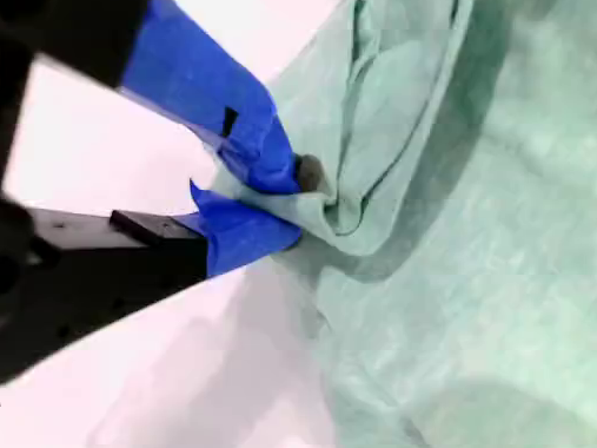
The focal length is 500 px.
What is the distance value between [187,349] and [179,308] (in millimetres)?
20

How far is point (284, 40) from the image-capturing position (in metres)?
0.233

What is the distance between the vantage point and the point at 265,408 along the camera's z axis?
18.1cm

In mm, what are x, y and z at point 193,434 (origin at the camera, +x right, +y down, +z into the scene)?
(-38, 86, 195)

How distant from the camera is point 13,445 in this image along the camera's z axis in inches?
9.95

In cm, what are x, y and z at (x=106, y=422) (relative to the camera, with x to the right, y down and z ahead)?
(-7.9, 9.1, 22.3)

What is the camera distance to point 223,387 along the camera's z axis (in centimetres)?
19.5

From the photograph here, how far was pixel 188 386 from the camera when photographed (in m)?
0.204

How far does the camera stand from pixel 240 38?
25.0 cm

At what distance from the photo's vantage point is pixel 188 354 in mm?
209

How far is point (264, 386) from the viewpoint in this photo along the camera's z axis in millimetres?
184

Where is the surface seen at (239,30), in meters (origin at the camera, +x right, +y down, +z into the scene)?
(-0.028, -0.103, 0.253)

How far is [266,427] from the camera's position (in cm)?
17.8
